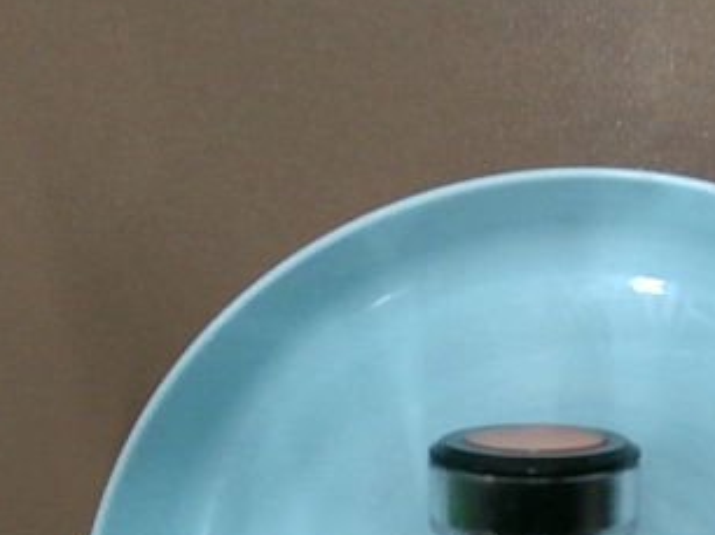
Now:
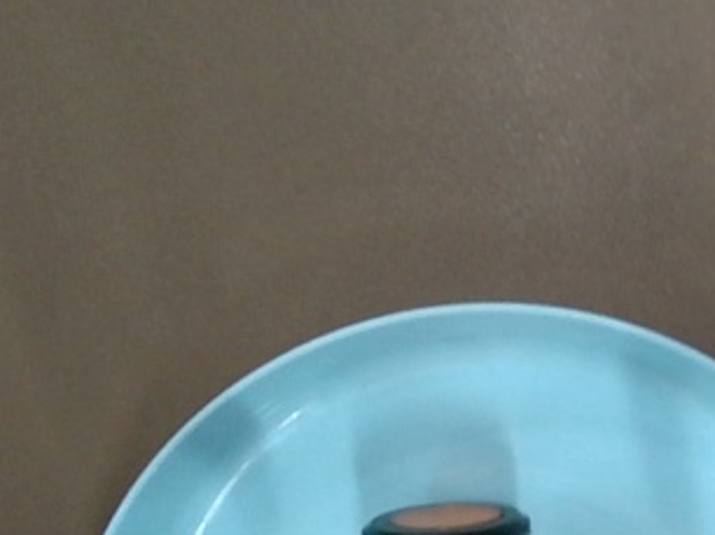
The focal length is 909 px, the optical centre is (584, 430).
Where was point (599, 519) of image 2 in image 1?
[713, 455]
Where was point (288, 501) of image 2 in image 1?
[336, 418]
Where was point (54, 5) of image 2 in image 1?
out of view
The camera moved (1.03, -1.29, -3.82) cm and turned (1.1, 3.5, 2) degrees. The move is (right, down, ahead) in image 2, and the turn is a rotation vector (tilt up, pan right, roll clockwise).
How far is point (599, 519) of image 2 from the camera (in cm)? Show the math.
Match in image 1: (713, 455)
Lens distortion: small
With the camera's turn undone = (713, 455) rotated by (-1.1, -3.5, -2) degrees = (658, 469)
Shift in x = 658 − 599 = 59 px
Pixels from centre = 658 − 584 = 74 px
Depth = (focal length × move right − pixels from centre × move ahead) ÷ shift = (909 × 1.03 − 74 × (-3.82)) ÷ 59 = (936.27 − (-282.68)) ÷ 59 = 1218.95 ÷ 59 = 20.7 cm
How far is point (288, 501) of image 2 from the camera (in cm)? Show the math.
Match in image 1: (336, 418)
Lens distortion: small
With the camera's turn undone = (336, 418) rotated by (-1.1, -3.5, -2) degrees = (275, 445)
Shift in y = 445 − 501 = -56 px
Pixels from centre = 445 − 430 = 15 px
Depth = (focal length × move down − pixels from centre × move ahead) ÷ shift = (909 × (-1.29) − 15 × (-3.82)) ÷ (-56) = (-1172.61 − (-57.3)) ÷ (-56) = -1115.31 ÷ (-56) = 19.9 cm
